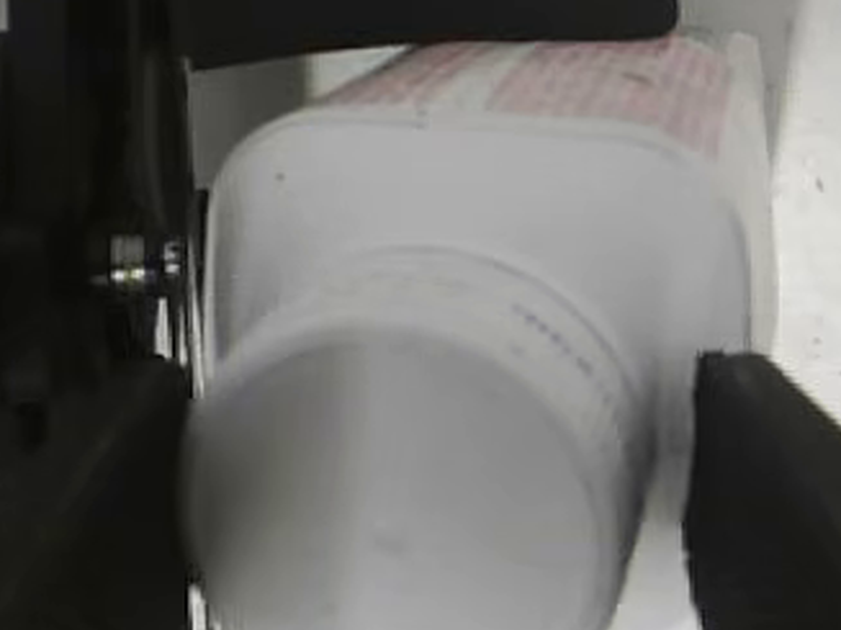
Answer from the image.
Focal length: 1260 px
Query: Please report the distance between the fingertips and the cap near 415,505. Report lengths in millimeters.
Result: Close to 28mm.
